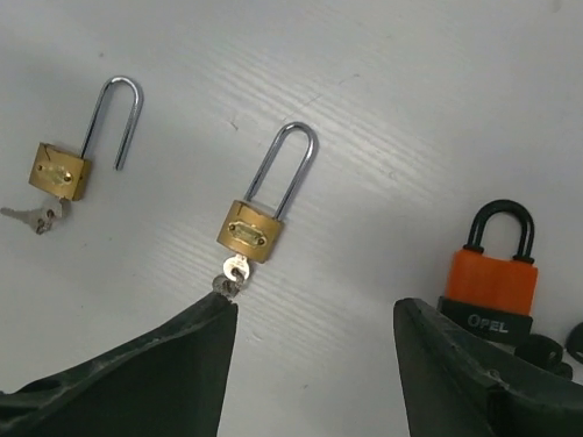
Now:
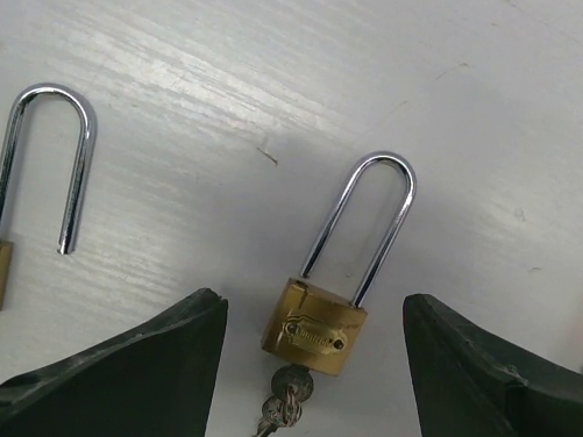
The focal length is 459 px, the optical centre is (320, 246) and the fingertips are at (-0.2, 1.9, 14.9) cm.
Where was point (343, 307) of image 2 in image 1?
[267, 219]
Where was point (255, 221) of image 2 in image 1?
[221, 162]
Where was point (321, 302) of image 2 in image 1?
[251, 212]
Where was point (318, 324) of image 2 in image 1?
[250, 228]
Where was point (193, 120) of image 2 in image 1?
[195, 101]
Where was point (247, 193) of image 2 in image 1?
[218, 145]
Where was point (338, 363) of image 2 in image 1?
[260, 253]
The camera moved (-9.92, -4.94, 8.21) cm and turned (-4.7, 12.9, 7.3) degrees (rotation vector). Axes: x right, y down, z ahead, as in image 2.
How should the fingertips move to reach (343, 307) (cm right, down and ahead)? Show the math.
In image 1: (267, 219)
Lens distortion: small
Corrected for the turn = (267, 219) rotated by (4.7, -12.9, -7.3) degrees = (151, 193)
Parallax in x = 151 - 343 = -192 px
Pixels from centre = 151 - 320 = -169 px
Depth = (focal length × move right - pixels from centre × move ahead) / parallax = (459 × (-9.92) - (-169) × 8.21) / (-192) = (-4553.28 - (-1387.49)) / (-192) = -3165.79 / (-192) = 16.5 cm
Right of the camera = (x - centre x) × depth / focal length = (343 - 320) × 16.5 / 459 = 0.8 cm
Down from the camera = (y - centre y) × depth / focal length = (307 - 246) × 16.5 / 459 = 2.2 cm
From the fingertips = (right, down, depth) - fingertips = (0.8, 2.2, 16.5) - (-0.2, 1.9, 14.9) = (1.0, 0.3, 1.6) cm
Would the fingertips close on that exact spot? maybe
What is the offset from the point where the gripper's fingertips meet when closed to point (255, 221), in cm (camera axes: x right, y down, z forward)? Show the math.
In image 1: (221, 162)
Lens distortion: small
Corrected for the turn = (221, 162) rotated by (4.7, -12.9, -7.3) degrees = (89, 135)
Parallax in x = 89 - 255 = -166 px
Pixels from centre = 89 - 320 = -231 px
Depth = (focal length × move right - pixels from centre × move ahead) / parallax = (459 × (-9.92) - (-231) × 8.21) / (-166) = (-4553.28 - (-1896.51)) / (-166) = -2656.77 / (-166) = 16.0 cm
Right of the camera = (x - centre x) × depth / focal length = (255 - 320) × 16.0 / 459 = -2.3 cm
Down from the camera = (y - centre y) × depth / focal length = (221 - 246) × 16.0 / 459 = -0.9 cm
From the fingertips = (right, down, depth) - fingertips = (-2.3, -0.9, 16.0) - (-0.2, 1.9, 14.9) = (-2.1, -2.8, 1.1) cm
Would the fingertips close on that exact spot? no
